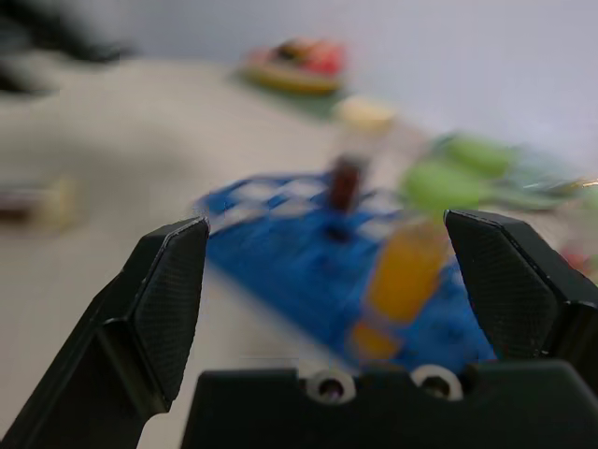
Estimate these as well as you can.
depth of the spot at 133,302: 0.062 m
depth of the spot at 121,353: 0.062 m
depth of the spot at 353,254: 0.231 m
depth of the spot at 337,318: 0.187 m
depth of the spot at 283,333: 0.219 m
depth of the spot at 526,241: 0.074 m
